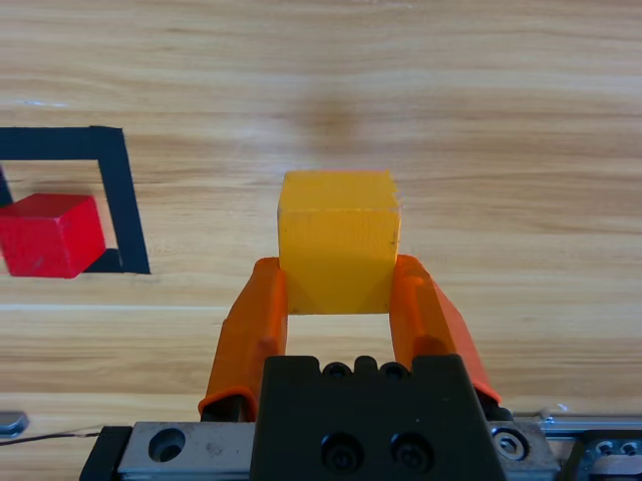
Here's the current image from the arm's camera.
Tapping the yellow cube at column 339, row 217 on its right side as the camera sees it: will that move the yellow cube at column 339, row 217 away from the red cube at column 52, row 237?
no
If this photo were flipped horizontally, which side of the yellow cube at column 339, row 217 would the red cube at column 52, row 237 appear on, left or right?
right
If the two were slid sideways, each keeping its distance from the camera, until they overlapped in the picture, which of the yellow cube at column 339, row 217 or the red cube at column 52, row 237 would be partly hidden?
the red cube
